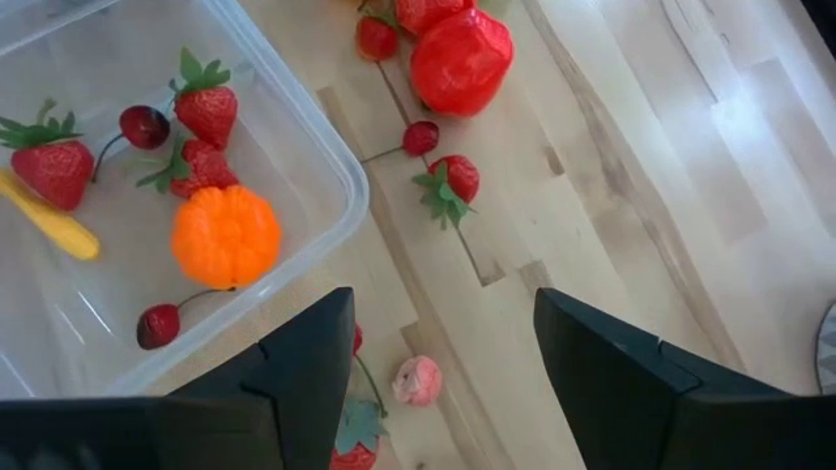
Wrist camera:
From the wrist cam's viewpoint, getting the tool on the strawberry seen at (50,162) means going up.
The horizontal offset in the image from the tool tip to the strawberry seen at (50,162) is 190 millimeters to the left.
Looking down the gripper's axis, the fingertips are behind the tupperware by 173 millimeters.
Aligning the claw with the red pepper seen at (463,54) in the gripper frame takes 15 millimeters to the right and 66 millimeters up.
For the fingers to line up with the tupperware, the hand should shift 204 millimeters to the left.
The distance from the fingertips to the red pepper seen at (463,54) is 172 millimeters.
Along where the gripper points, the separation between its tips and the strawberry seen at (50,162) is 109 millimeters.
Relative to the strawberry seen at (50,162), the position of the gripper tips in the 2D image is lower.
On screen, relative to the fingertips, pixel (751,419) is lower.
